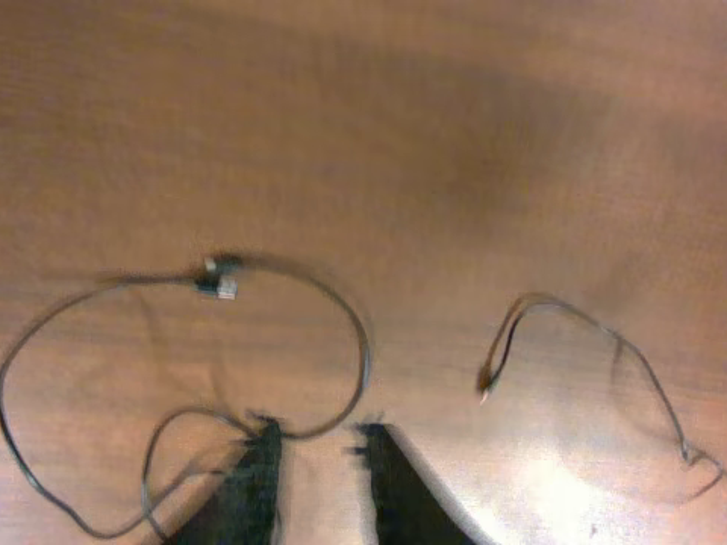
straight-line distance the surface at (379, 64) to the surface at (300, 361): 10.0 inches
foreground pick, the surface at (379, 64) vs the surface at (717, 323): The surface at (379, 64)
the surface at (446, 235) depth value: 17.0 inches
